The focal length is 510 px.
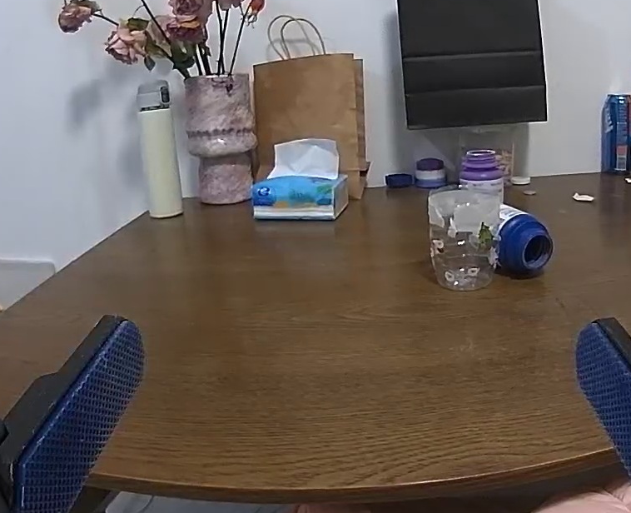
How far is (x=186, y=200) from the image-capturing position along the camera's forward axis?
3.168 feet

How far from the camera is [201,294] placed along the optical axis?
531 millimetres

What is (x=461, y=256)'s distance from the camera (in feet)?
1.546

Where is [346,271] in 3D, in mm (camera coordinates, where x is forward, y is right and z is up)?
(567, 34, -16)

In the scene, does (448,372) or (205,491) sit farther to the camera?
(448,372)

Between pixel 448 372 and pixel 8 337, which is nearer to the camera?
pixel 448 372

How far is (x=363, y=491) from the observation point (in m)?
0.258

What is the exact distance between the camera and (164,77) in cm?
91.0

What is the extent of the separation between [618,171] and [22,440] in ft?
3.519

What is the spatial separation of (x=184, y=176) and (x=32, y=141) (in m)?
0.398

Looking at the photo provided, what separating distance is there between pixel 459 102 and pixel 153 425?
2.324ft

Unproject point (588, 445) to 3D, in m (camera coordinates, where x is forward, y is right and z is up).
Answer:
(0.253, 0.153, -0.116)

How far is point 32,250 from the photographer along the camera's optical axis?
1.109m

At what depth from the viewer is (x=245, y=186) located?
0.926 metres

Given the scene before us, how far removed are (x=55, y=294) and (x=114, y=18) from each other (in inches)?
25.81

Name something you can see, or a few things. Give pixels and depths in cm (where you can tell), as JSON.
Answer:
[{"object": "blue bottle", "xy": [520, 243], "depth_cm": 47.3}, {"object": "clear cup", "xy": [459, 240]}]

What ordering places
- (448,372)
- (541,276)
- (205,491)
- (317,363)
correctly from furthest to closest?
(541,276) > (317,363) > (448,372) > (205,491)

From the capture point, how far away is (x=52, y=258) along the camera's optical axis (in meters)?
1.110
